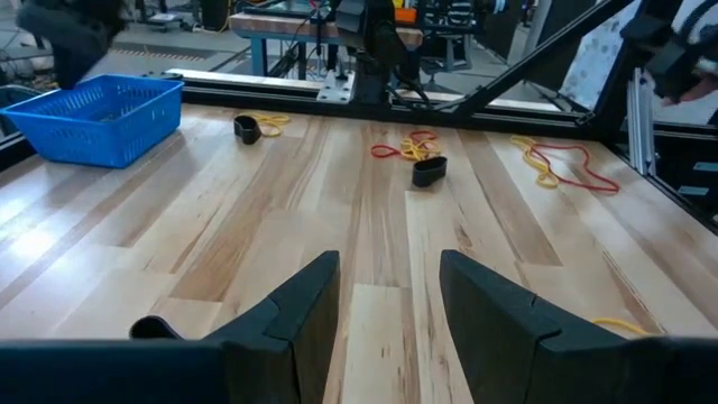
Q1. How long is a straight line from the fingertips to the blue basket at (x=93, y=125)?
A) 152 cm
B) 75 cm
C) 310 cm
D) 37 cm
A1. D) 37 cm

